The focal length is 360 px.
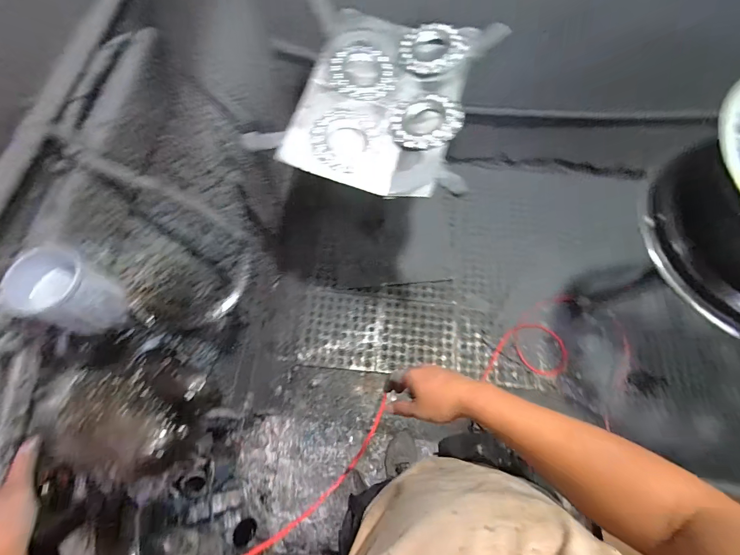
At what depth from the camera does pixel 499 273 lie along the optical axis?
4.908 feet

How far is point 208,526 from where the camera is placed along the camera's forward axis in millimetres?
1105

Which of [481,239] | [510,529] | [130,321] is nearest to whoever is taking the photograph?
[510,529]

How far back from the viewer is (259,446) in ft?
4.215

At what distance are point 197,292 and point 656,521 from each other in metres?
0.809

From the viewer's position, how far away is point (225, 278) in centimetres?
90.7

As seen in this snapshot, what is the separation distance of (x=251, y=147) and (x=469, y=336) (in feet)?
3.382

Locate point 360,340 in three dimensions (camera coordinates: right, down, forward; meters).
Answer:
(-0.039, 0.250, 1.400)

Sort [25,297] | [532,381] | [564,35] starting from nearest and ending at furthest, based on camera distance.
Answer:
[25,297] < [564,35] < [532,381]

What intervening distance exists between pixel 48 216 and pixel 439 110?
0.772 meters

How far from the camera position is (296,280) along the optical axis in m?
1.466

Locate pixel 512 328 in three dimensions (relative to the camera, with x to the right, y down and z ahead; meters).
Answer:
(0.563, 0.203, 1.405)

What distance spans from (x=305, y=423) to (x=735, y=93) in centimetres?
139.0

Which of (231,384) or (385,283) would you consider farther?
(385,283)

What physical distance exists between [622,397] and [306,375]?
3.880 feet

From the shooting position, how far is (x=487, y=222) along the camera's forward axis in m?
1.550

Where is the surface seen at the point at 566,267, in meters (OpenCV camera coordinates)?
(0.773, -0.041, 1.399)

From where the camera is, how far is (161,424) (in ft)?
1.547

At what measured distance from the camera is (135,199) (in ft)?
2.029

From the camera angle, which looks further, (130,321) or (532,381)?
(532,381)

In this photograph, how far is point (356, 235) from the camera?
1.485 m

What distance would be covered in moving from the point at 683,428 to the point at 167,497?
1664 millimetres

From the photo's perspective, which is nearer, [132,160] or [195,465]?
[132,160]
